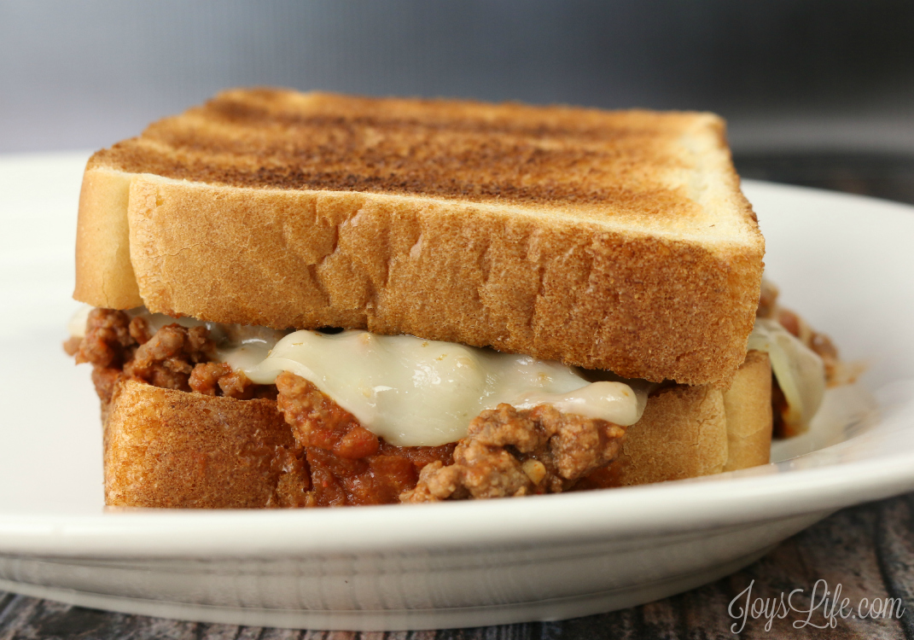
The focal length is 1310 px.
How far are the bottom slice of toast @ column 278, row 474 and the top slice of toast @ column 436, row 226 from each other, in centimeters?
About 5.0 cm, straight-line.

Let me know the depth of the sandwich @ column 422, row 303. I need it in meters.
Close to 0.219 m.

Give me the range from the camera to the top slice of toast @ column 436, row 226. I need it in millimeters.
Close to 215 mm.

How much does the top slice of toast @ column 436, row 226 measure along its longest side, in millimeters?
I make the top slice of toast @ column 436, row 226 about 114 mm.

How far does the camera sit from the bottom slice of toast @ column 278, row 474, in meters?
0.223 m.

